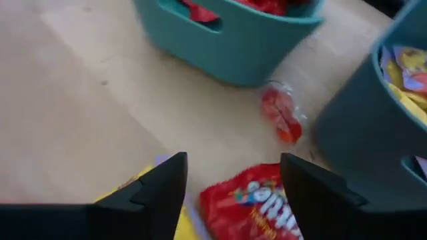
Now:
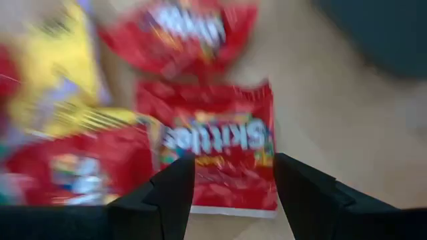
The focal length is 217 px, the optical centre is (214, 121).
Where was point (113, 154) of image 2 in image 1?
out of view
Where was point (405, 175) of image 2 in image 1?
out of view
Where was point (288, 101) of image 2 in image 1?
out of view
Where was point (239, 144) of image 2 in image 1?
out of view
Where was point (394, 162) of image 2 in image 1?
out of view
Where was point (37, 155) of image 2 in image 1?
out of view
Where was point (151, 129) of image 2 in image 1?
out of view
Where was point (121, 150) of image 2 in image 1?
out of view
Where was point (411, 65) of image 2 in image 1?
out of view
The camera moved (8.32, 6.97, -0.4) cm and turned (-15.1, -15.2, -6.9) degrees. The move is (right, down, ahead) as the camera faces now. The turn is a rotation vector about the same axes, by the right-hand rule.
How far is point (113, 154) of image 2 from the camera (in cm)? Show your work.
In image 1: out of view, so can't triangulate
Depth ≈ 11.1 cm
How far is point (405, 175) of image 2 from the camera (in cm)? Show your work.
In image 1: out of view, so can't triangulate
Depth ≈ 11.8 cm
